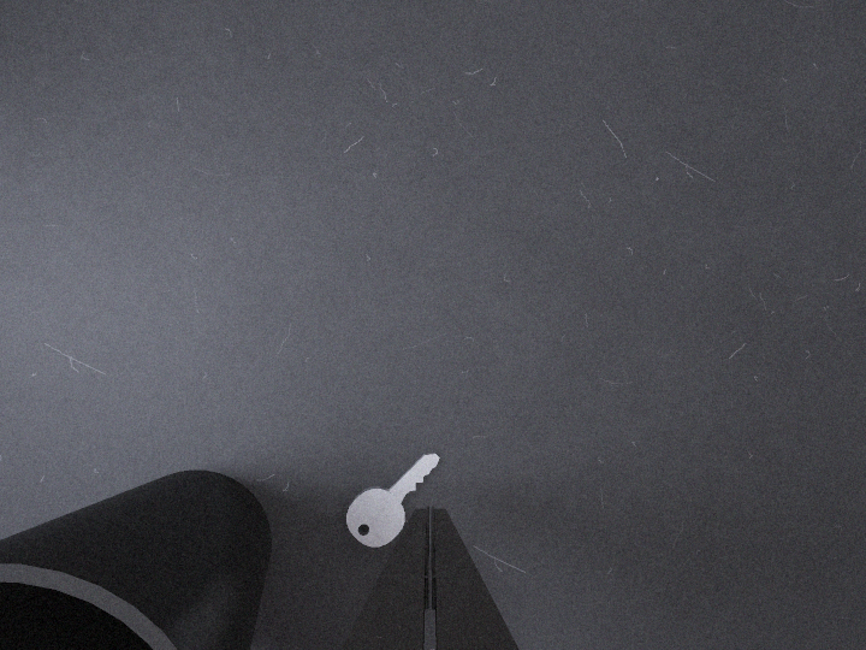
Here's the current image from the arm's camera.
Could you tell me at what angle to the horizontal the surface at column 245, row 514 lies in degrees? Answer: 83 deg
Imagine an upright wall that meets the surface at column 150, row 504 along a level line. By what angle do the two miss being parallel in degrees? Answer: 7 deg
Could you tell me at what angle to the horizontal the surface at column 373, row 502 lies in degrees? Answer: 0 deg
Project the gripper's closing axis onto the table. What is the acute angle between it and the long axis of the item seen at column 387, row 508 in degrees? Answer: 44 deg
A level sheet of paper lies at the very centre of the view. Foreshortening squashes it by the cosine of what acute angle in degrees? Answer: 6 deg
